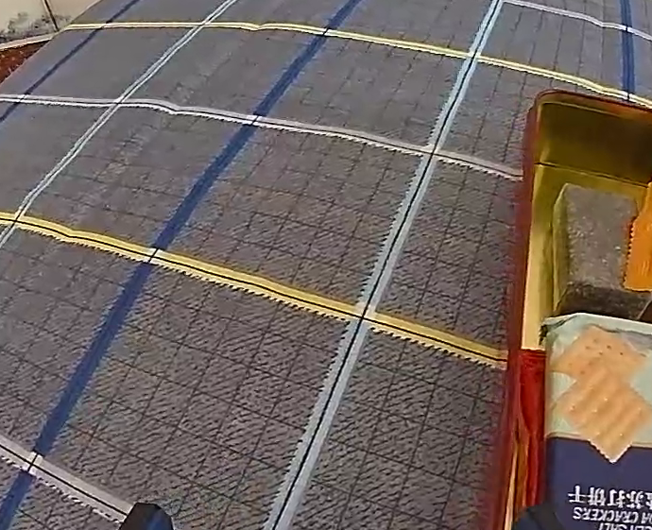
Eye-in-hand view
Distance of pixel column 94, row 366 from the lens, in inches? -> About 9.1 inches.
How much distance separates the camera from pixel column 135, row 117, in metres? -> About 0.347 metres.
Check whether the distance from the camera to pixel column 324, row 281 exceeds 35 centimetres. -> Nope.
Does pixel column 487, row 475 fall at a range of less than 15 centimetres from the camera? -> Nope.
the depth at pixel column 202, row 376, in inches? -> About 8.9 inches.
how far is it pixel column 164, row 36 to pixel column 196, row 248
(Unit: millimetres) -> About 240 millimetres.
